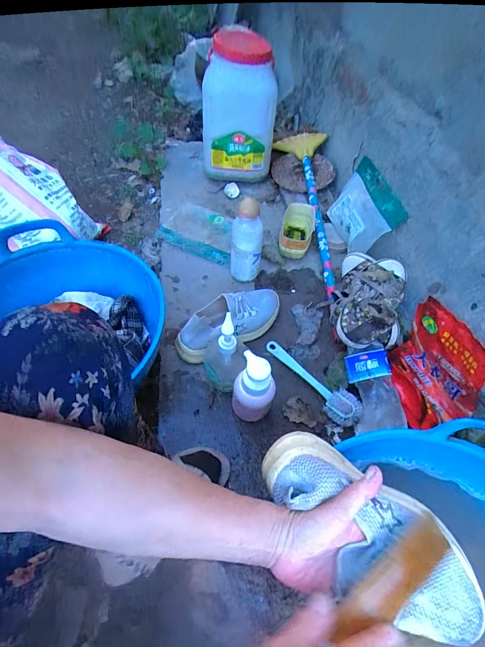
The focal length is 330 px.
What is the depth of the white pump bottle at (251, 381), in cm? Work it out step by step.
Edge pixels: (264, 358), (243, 421)
True size ≈ 10.6 cm
Size in pixels = sqrt((264 - 243)^2 + (421 - 358)^2) = 66 px
Distance from the camera = focal length * true size / size in pixels = 330 * 10.6 / 66 = 53.0 cm
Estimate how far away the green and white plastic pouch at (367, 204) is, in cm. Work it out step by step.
Edge pixels: (360, 159), (405, 222)
True size ≈ 18.7 cm
Size in pixels = sqrt((405 - 360)^2 + (222 - 159)^2) = 77 px
Distance from the camera = focal length * true size / size in pixels = 330 * 18.7 / 77 = 80.1 cm
